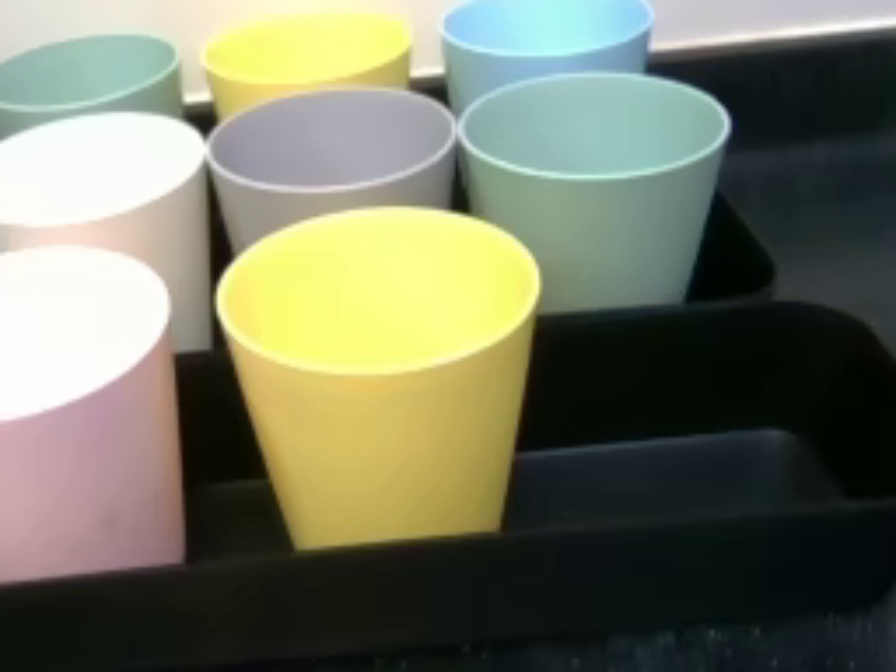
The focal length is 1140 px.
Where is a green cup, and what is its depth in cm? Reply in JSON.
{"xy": [593, 145], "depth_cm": 36.9}
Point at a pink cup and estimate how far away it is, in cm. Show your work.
Position in the image: (12, 362)
Edges: (4, 254), (33, 578)
Apparent size = √((33 − 4)² + (578 − 254)²) = 325 px
Actual size ≈ 8.2 cm
Distance = focal length × actual size ÷ apparent size = 1140 × 8.2 ÷ 325 = 28.8 cm
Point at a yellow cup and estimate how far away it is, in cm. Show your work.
Position in the image: (376, 299)
Edges: (370, 213), (402, 536)
Apparent size = √((402 − 370)² + (536 − 213)²) = 325 px
Actual size ≈ 8.5 cm
Distance = focal length × actual size ÷ apparent size = 1140 × 8.5 ÷ 325 = 29.8 cm
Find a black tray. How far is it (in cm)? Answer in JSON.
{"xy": [743, 456], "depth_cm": 33.3}
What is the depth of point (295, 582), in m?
0.268
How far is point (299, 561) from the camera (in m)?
0.262
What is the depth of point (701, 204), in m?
0.328
